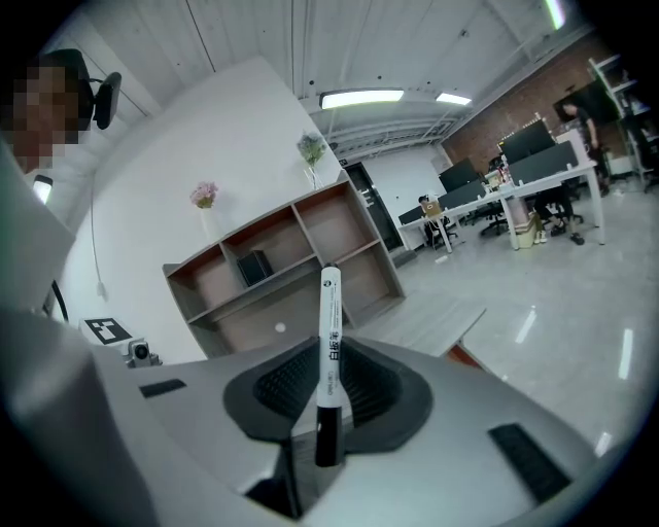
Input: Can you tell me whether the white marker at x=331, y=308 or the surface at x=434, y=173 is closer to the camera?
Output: white marker at x=331, y=308
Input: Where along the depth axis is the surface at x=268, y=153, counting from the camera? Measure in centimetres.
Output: 65.9
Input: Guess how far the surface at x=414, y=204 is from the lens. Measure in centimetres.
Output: 322.9
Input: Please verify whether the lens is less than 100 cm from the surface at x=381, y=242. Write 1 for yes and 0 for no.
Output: 1
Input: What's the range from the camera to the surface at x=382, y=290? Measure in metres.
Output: 0.707
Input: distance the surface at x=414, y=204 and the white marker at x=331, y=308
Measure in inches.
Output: 154.9
